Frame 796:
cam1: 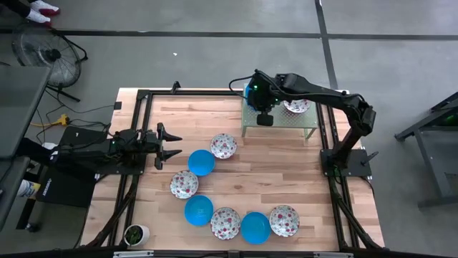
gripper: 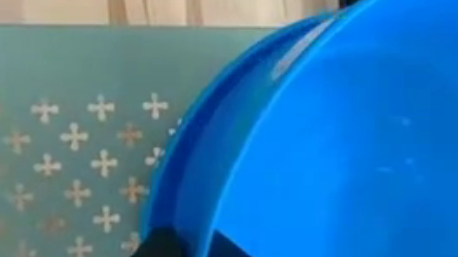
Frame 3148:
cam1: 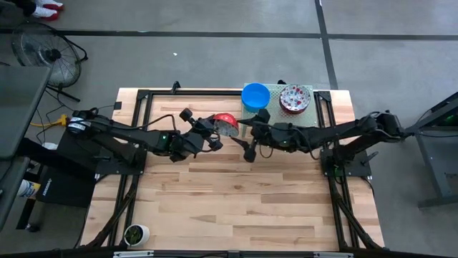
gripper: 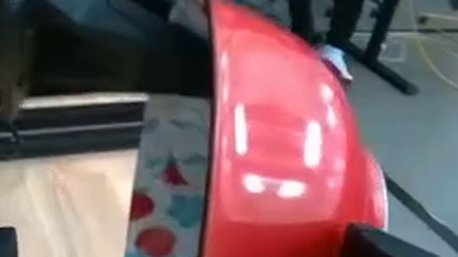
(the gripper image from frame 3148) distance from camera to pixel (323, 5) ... 3.319 m
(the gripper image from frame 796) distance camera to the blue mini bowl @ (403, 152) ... 0.156 m
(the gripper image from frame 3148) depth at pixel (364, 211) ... 0.121 m
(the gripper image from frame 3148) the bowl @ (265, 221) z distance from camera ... 0.107 m
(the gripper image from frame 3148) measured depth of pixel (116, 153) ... 0.646 m
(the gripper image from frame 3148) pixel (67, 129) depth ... 0.644 m
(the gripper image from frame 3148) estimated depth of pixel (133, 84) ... 0.178 m
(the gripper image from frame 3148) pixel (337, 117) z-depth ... 0.126 m
